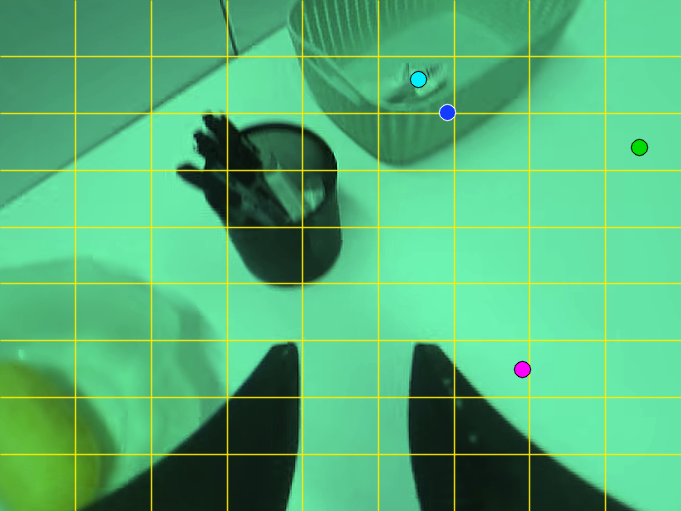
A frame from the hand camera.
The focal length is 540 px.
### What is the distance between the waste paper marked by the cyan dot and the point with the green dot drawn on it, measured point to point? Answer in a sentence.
The direct distance between the waste paper marked by the cyan dot and the point with the green dot drawn on it works out to 0.187 metres.

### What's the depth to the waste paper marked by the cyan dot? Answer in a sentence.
Measured from the camera, the waste paper marked by the cyan dot is 0.454 metres away.

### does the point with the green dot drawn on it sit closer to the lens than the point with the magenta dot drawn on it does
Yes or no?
no

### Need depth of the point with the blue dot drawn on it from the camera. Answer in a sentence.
Looking through the camera, the point with the blue dot drawn on it is about 0.381 metres away.

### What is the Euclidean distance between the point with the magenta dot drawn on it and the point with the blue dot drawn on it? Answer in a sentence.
The vector from the point with the magenta dot drawn on it to the point with the blue dot drawn on it has a length of 0.185 metres.

